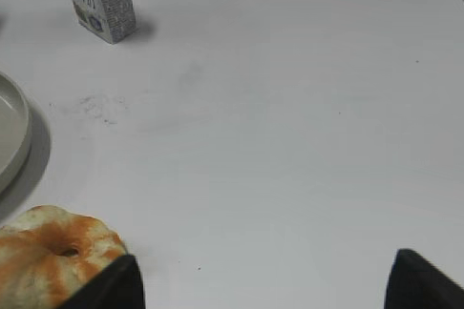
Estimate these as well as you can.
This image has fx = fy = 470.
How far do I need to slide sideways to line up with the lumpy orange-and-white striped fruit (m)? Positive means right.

-0.152

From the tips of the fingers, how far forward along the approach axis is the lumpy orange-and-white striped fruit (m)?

0.183

